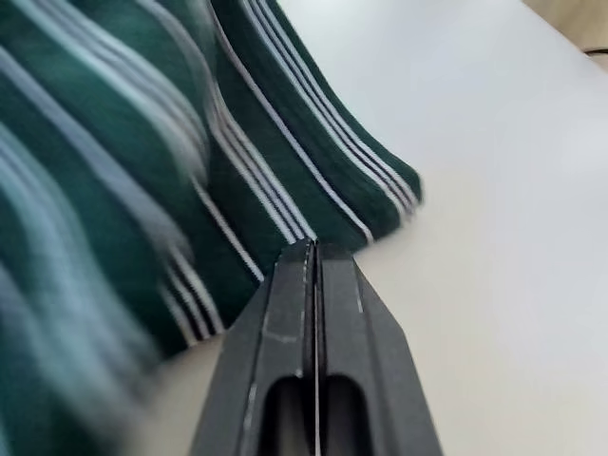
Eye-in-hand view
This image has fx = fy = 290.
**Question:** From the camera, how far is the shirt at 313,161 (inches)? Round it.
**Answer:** The shirt at 313,161 appears at a camera distance of 5in.

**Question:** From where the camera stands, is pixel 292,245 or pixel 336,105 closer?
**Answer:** Between pixel 292,245 and pixel 336,105, the lens is nearest to pixel 292,245.

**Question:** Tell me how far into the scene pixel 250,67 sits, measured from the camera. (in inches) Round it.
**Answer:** Pixel 250,67 lies at roughly 5in from the camera.

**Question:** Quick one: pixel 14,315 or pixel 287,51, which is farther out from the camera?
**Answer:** When pixel 287,51 and pixel 14,315 are compared by camera distance, the farther is pixel 287,51.

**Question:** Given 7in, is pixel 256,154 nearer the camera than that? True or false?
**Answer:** True.

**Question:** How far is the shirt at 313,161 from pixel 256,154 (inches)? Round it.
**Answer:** The vector from the shirt at 313,161 to pixel 256,154 has a length of 1in.

